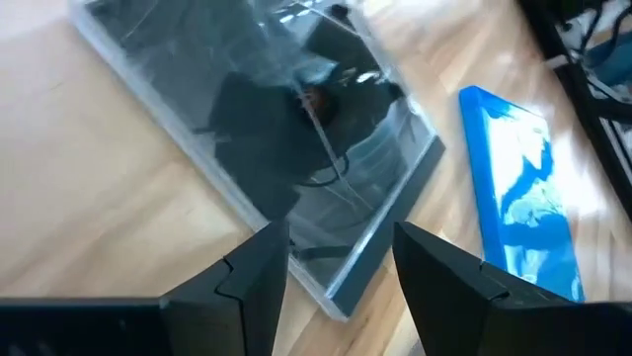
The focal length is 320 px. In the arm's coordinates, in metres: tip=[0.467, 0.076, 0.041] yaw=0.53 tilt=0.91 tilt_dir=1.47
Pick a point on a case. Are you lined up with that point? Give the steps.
Case: pixel (340, 287)
Going straight down, the gripper lands at: (296, 247)
Offset right in the image ~ 0.025 m
Offset up in the image ~ -0.016 m
Image right, in the arm's axes = (cos(yaw), sin(yaw)) = (cos(0.53), sin(0.53)) = (0.863, 0.506)
Image up, in the arm's axes = (-sin(yaw), cos(yaw)) = (-0.506, 0.863)
Move = offset right * image right + offset up * image up = 0.025 * (0.863, 0.506) + (-0.016) * (-0.506, 0.863) = (0.030, -0.001) m
Target = tip + move = (0.467, 0.076) + (0.030, -0.001) = (0.497, 0.075) m
Distance to move = sqrt(0.030**2 + (-0.001)**2) = 0.030 m
Lined up (within 0.02 m)? 0.030 >= 0.02, so no
